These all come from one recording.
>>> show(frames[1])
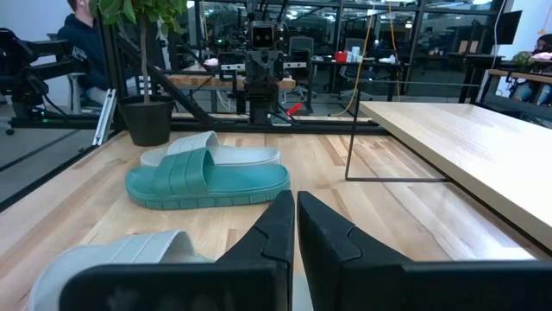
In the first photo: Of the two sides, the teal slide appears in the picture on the left.
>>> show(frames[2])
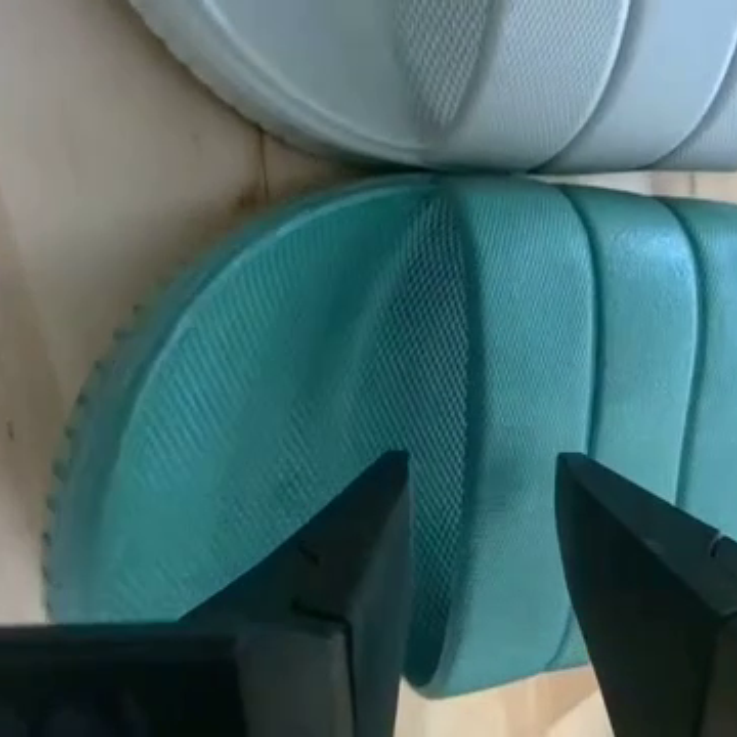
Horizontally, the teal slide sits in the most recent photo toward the right.
